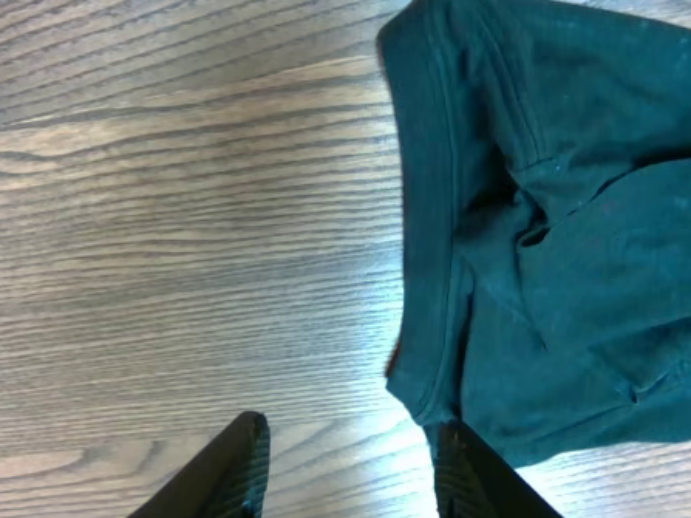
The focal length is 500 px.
What distance separates the surface at [639, 122] from the camera?
Options: 251 mm | 169 mm
Answer: 169 mm
What distance separates the surface at [124, 503] from the camera?
Options: 285 mm | 564 mm
Answer: 285 mm
What distance separates the surface at [418, 433] from the camera?
Options: 127 mm | 253 mm
Answer: 253 mm
What distance separates the surface at [521, 71] from the camera?
Options: 246 mm | 156 mm | 99 mm
Answer: 156 mm
What distance separates the surface at [394, 381] from the camera?
Options: 235 mm | 151 mm
Answer: 235 mm
